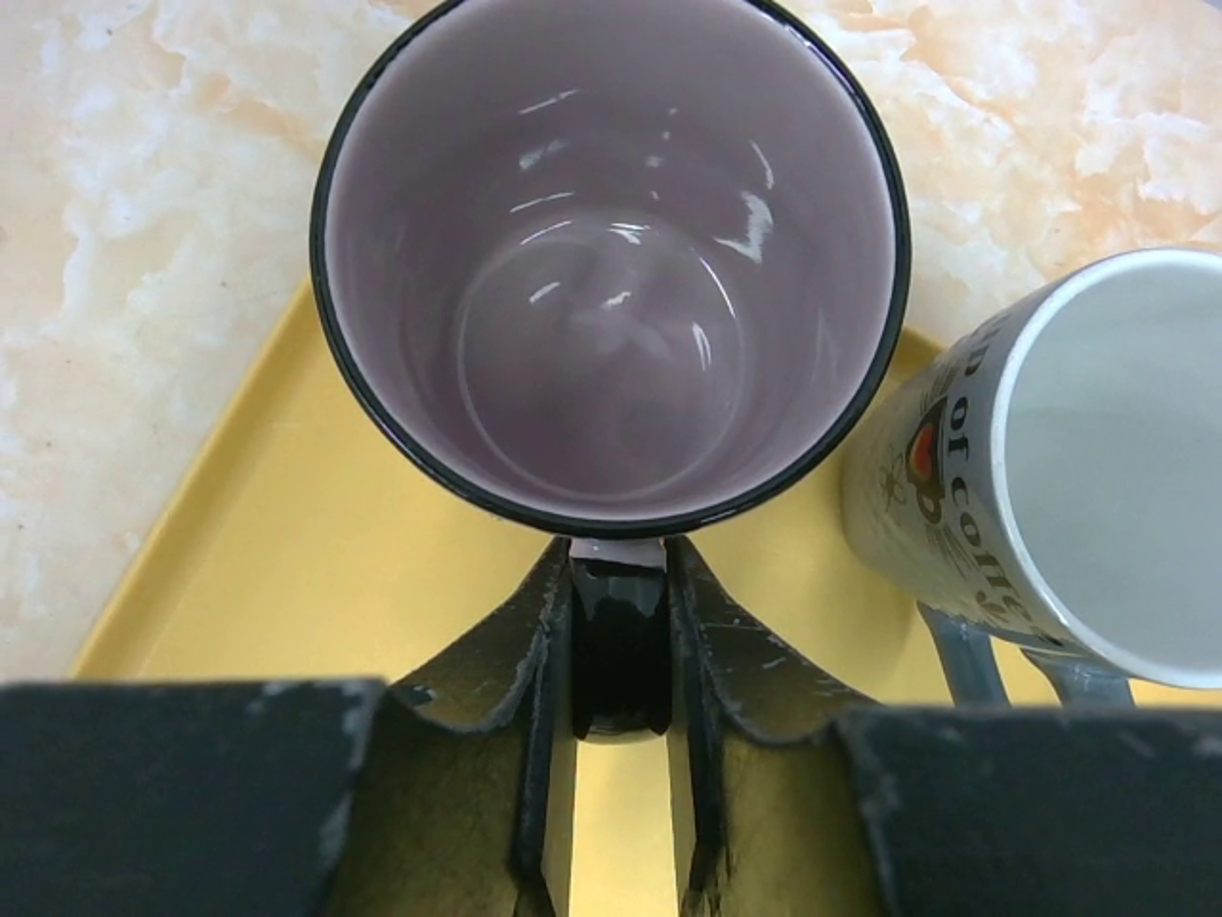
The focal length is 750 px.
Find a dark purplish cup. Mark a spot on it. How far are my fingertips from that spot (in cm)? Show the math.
Where the fingertips would meet: at (625, 556), depth ≈ 14.9 cm
Dark purplish cup: at (608, 228), depth ≈ 15.6 cm
Forward = object depth - fingertip depth = 15.6 - 14.9 = 0.7 cm
Right of the fingertips ≈ -0.4 cm
Down from the fingertips ≈ -6.8 cm
Distance = √(forward² + right² + down²) = √(0.7² + (-0.4)² + (-6.8)²) = 6.8 cm
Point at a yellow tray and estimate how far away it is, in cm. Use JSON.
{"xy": [302, 554], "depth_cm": 18.2}
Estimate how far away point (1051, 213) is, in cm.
22.0
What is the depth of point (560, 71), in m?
0.127
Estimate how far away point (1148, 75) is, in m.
0.231
